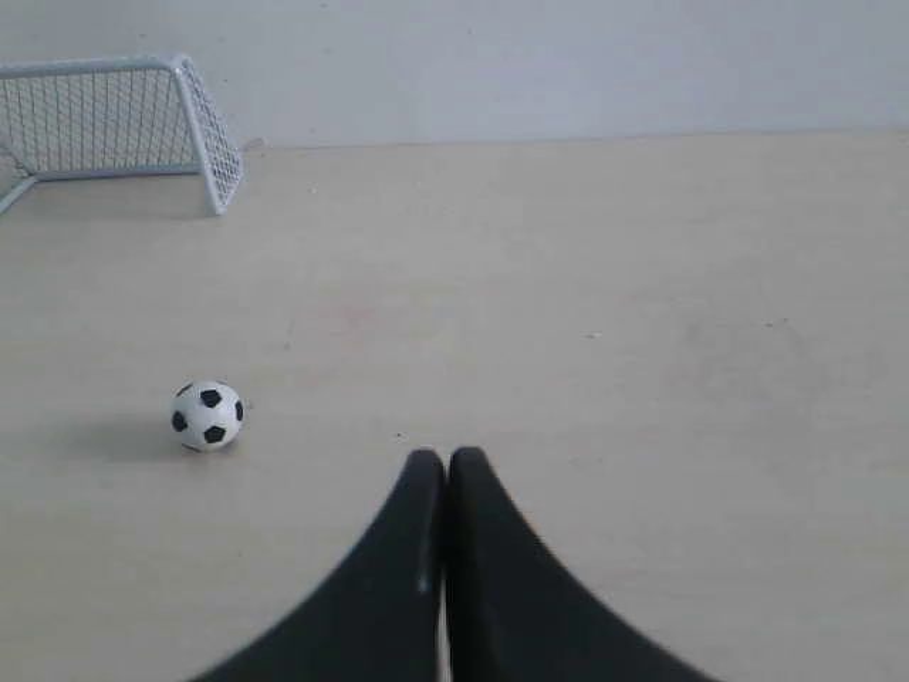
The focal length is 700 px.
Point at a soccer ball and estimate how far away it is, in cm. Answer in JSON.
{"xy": [206, 408], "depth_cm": 34.4}
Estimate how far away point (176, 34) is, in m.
0.623
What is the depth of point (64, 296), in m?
0.491
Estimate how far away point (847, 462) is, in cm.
33.9
